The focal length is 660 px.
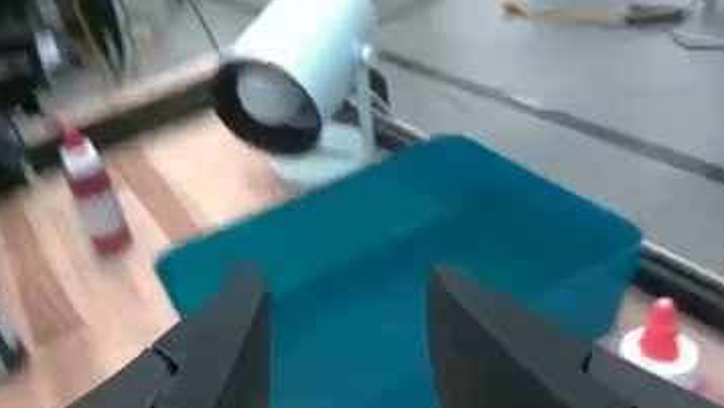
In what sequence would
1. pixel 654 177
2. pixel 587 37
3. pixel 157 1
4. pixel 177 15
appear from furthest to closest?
pixel 157 1 > pixel 177 15 > pixel 587 37 > pixel 654 177

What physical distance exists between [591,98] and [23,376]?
7.820ft

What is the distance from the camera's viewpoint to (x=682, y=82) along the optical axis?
252.1cm

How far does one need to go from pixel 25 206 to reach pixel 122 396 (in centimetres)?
67.9

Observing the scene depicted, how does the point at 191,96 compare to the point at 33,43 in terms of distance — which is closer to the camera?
the point at 33,43

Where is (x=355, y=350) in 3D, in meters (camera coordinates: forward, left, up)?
(0.437, 0.006, -0.095)

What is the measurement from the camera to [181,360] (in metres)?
0.070

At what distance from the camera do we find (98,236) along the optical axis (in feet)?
1.791

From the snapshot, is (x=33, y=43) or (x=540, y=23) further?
(x=540, y=23)

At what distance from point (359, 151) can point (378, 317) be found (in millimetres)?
212

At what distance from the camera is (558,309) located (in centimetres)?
37.6

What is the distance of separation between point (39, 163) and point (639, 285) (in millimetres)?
612

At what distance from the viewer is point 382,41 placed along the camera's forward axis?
334.7cm

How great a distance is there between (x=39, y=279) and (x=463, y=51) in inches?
108.06

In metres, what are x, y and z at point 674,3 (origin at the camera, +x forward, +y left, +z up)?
(3.132, -1.420, 0.927)

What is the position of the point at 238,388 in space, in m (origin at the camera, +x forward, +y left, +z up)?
(0.071, 0.014, -0.020)

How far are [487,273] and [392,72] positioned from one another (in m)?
2.615

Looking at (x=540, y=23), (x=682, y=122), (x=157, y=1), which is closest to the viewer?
(x=682, y=122)

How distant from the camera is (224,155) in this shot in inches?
27.28

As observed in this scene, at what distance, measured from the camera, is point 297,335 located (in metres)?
0.453

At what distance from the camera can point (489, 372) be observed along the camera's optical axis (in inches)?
3.28

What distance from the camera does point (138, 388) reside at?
0.063 metres

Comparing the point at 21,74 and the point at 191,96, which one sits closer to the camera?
the point at 21,74
